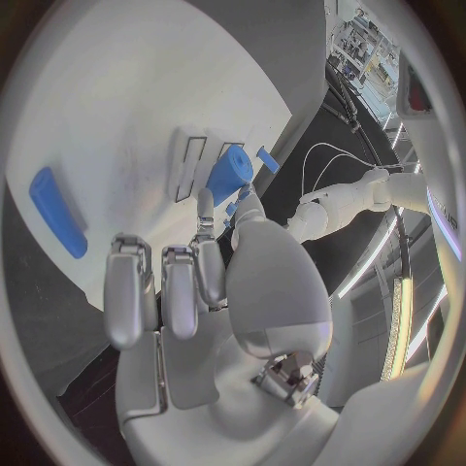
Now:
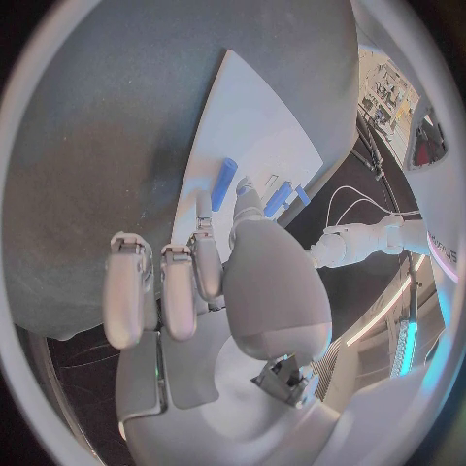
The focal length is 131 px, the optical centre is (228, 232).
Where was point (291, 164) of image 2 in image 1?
[236, 120]
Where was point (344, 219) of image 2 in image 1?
[322, 180]
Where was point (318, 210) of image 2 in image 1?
[292, 174]
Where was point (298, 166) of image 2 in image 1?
[251, 122]
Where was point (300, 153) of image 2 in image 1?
[248, 101]
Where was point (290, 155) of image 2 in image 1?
[228, 105]
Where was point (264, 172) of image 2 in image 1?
[179, 145]
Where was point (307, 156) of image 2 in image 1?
[263, 106]
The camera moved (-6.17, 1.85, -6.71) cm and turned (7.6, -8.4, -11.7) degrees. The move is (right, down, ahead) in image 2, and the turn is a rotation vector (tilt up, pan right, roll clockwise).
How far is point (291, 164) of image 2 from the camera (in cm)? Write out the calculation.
Match in image 1: (236, 120)
Lens distortion: too large to triangulate
Depth ≈ 19.2 cm
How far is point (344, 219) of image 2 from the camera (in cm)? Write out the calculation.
Match in image 1: (322, 180)
Lens distortion: too large to triangulate
Depth ≈ 56.9 cm
